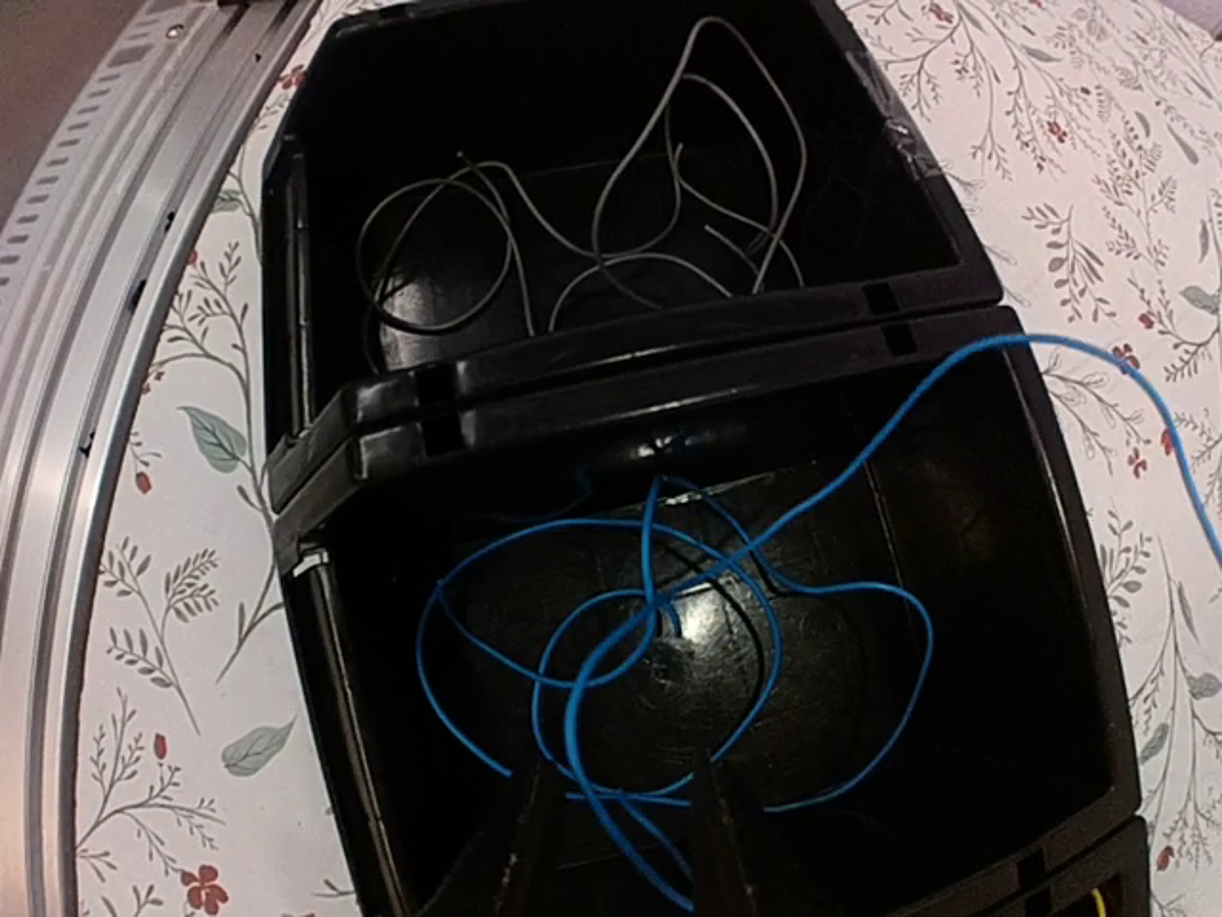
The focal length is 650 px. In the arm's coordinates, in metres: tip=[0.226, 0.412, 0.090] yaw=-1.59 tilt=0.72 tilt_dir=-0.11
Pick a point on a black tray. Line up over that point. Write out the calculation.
Black tray: pixel (1012, 772)
Spot straight below the gripper: (600, 721)
Error right in the image ≈ 0.099 m
Error up in the image ≈ -0.019 m
Image right, in the arm's axes = (cos(yaw), sin(yaw)) = (cos(-1.59), sin(-1.59)) = (-0.019, -1.000)
Image up, in the arm's axes = (-sin(yaw), cos(yaw)) = (1.000, -0.019)
Move = error right · image right + error up · image up = 0.099 · (-0.019, -1.000) + (-0.019) · (1.000, -0.019) = (-0.021, -0.099) m
Goal = tip + move = (0.226, 0.412) + (-0.021, -0.099) = (0.205, 0.313) m
Distance to move = √((-0.021)² + (-0.099)²) = 0.101 m
Already lined up (within 0.02 m)? 0.101 ≥ 0.02, so no
